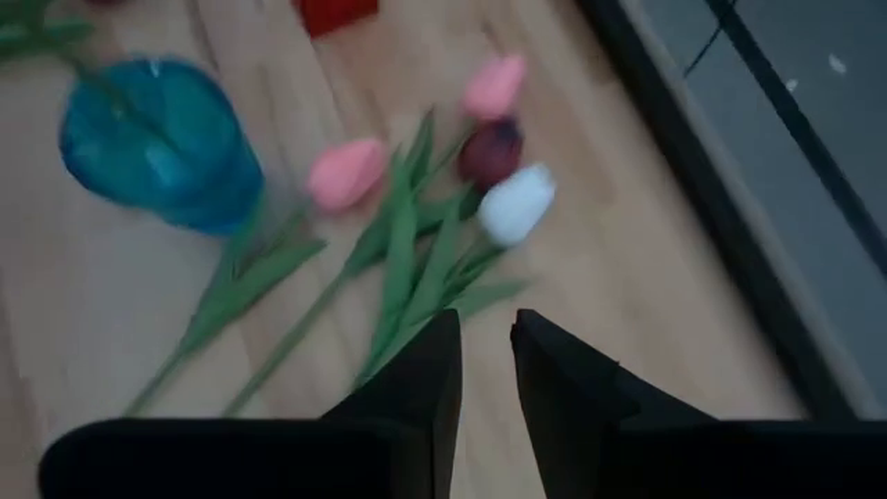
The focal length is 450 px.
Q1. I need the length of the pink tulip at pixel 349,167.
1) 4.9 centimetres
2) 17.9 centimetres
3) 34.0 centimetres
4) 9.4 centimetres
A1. 1

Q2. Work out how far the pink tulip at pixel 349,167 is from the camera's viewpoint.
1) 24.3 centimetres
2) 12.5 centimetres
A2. 1

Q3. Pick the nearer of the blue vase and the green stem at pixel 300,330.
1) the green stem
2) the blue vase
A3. 2

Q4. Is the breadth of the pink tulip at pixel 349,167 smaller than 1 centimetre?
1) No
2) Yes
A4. 1

